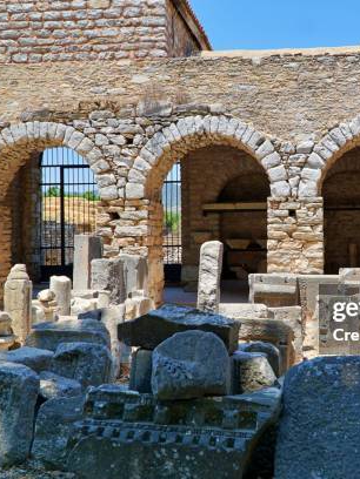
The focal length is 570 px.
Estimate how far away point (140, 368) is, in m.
2.949
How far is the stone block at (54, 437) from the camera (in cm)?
300.2
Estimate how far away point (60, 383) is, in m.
3.400
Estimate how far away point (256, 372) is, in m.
3.074
